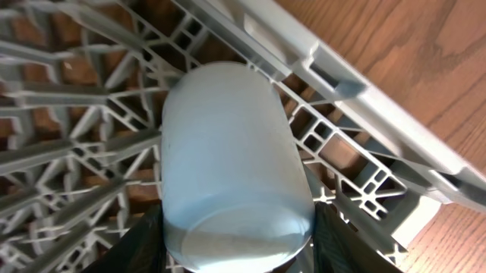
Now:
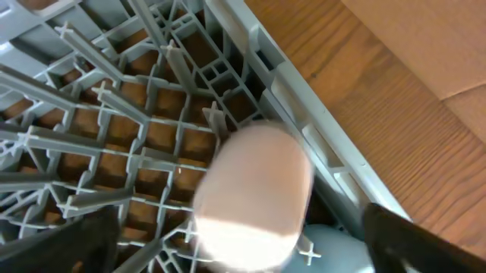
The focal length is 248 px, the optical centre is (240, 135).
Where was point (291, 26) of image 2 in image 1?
out of view
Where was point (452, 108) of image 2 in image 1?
out of view
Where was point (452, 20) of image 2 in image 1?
out of view
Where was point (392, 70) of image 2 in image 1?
out of view
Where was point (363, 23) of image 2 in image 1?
out of view
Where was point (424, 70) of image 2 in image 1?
out of view
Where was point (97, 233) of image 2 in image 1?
on the gripper
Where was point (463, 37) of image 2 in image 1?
out of view
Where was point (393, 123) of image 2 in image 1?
out of view
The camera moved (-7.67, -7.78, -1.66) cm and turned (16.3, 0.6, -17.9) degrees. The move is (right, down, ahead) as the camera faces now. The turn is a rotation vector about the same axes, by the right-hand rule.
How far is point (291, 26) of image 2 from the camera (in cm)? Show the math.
In image 1: out of view, so can't triangulate
Estimated depth ≈ 27.4 cm
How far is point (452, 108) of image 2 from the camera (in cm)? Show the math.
In image 1: out of view, so can't triangulate
Estimated depth ≈ 25.6 cm
